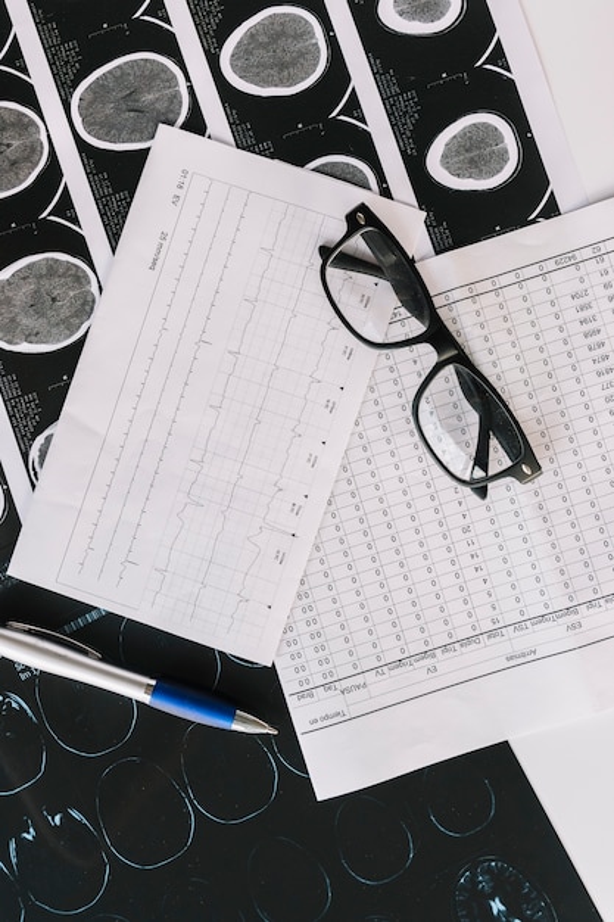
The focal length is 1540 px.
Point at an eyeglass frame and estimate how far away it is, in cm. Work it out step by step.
Location: (436, 342)
Edges: (348, 212), (519, 480)
Span in the image = √((519 − 348)² + (480 − 212)²) = 318 px
True span ≈ 14.0 cm
Distance = focal length × true span / span in the image = 1540 × 14.0 / 318 = 67.8 cm
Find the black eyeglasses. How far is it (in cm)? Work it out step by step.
Location: (452, 379)
Edges: (346, 217), (520, 482)
Span in the image = √((520 − 346)² + (482 − 217)²) = 317 px
True span ≈ 14.1 cm
Distance = focal length × true span / span in the image = 1540 × 14.1 / 317 = 68.5 cm
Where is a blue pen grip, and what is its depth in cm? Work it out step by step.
Location: (192, 704)
Edges: (152, 692), (233, 719)
Span in the image = √((233 − 152)² + (719 − 692)²) = 85 px
True span ≈ 3.8 cm
Distance = focal length × true span / span in the image = 1540 × 3.8 / 85 = 68.8 cm
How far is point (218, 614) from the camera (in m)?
0.69
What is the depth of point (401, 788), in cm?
68.3
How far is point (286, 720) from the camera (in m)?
0.69
